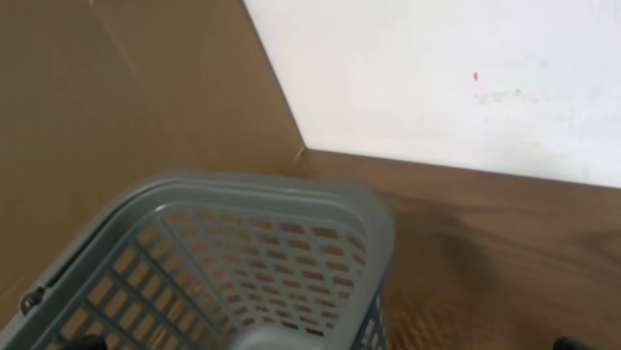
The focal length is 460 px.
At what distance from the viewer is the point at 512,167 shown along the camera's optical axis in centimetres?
68.3

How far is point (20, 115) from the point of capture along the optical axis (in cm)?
50.0

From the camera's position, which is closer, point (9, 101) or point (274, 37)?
point (9, 101)

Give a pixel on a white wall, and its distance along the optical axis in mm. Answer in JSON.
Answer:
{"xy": [547, 59], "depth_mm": 549}

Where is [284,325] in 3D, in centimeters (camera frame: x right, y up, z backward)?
(-3.2, -19.0, -56.6)

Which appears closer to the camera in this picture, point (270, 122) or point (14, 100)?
point (14, 100)

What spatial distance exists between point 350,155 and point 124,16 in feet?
1.45

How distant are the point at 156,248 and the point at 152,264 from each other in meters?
0.02

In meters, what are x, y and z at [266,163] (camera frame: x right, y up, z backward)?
(-0.079, 0.019, -0.834)

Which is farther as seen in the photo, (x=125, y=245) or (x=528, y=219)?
(x=528, y=219)

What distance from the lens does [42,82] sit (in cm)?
51.4

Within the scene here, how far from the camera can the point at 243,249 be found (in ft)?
1.58

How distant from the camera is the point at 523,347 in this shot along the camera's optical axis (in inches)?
19.53

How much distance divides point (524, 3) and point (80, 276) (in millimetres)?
547

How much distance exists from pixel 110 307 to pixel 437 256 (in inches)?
16.35

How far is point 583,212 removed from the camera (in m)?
0.60

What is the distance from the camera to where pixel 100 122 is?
57.3 centimetres

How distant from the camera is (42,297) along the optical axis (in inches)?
15.33
